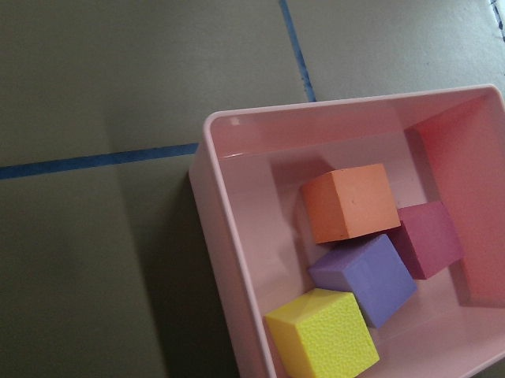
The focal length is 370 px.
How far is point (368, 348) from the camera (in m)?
0.306
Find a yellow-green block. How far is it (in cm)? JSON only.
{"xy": [319, 332], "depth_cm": 29.2}
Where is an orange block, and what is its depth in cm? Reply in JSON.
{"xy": [349, 201], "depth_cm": 33.6}
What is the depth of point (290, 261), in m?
0.362
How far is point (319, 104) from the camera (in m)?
0.287
